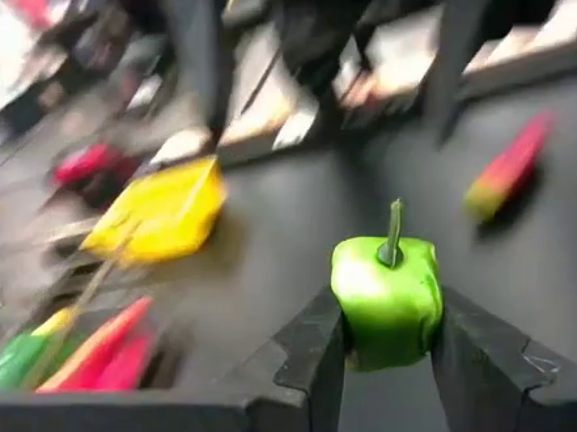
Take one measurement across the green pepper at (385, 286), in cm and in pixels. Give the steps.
True span ≈ 3.0 cm
Opposite edges: (377, 237), (400, 366)
Apparent span = √((400 - 377)² + (366 - 237)²) = 131 px
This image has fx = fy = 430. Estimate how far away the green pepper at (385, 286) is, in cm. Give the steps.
Distance = focal length · true span / apparent span = 430 · 3.0 / 131 = 9.8 cm
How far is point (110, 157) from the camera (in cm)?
260.3
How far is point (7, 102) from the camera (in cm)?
471.1
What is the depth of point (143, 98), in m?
4.000
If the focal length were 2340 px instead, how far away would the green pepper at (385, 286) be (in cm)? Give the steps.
Distance = focal length · true span / apparent span = 2340 · 3.0 / 131 = 53.6 cm
